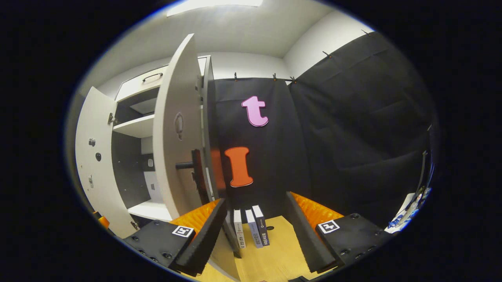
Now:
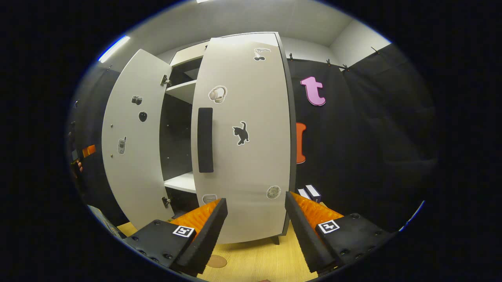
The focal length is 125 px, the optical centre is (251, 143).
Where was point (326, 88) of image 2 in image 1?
[270, 106]
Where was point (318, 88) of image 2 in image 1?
[260, 108]
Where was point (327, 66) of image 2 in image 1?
[273, 81]
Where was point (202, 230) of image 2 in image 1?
on the gripper
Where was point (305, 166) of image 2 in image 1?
[252, 187]
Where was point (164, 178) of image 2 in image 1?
[126, 207]
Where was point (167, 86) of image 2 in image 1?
[113, 124]
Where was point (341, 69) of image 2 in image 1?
[288, 82]
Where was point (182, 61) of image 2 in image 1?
[128, 96]
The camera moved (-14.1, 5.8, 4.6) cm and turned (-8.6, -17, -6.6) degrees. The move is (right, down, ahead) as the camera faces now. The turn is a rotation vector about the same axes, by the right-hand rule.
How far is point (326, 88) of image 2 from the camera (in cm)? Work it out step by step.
Same point in image 1: (270, 106)
Lens distortion: too large to triangulate
Depth ≈ 79.5 cm
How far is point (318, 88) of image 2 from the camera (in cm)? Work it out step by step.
Same point in image 1: (260, 108)
Lens distortion: too large to triangulate
Depth ≈ 80.6 cm
